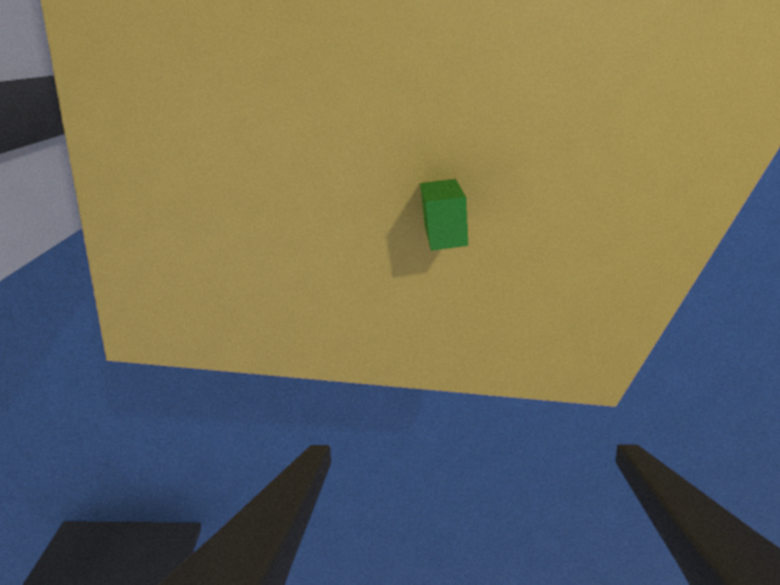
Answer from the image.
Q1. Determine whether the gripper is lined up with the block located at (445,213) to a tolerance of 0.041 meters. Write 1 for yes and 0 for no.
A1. 0

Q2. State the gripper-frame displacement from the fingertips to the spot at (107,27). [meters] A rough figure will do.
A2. It needs 0.26 meters to the left, 0.20 meters up and 0.23 meters forward.

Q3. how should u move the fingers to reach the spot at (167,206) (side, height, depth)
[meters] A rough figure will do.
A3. You'd move 0.26 meters to the left, 0.07 meters up and 0.27 meters forward.

